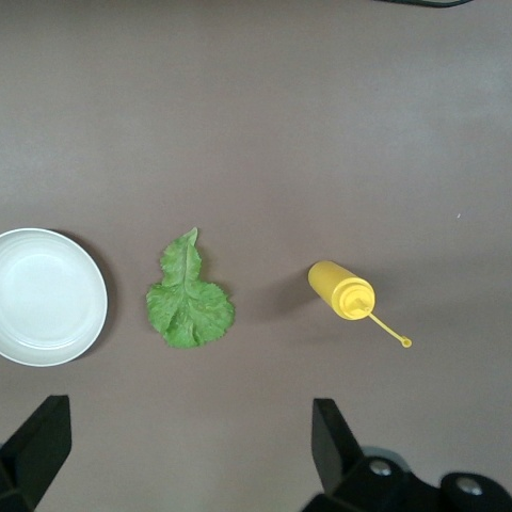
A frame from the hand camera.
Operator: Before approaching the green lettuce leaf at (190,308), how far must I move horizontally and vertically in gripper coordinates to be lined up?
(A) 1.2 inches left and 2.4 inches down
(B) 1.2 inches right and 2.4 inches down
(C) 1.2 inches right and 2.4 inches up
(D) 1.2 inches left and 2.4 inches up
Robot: A
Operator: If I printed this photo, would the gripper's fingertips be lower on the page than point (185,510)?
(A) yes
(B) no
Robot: B
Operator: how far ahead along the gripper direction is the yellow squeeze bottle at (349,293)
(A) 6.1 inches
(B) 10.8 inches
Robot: B
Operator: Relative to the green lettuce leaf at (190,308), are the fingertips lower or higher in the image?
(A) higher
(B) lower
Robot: B
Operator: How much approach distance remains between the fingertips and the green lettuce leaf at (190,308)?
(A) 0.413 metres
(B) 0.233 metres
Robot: A
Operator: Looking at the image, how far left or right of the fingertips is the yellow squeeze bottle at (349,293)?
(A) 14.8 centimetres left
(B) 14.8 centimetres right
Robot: B
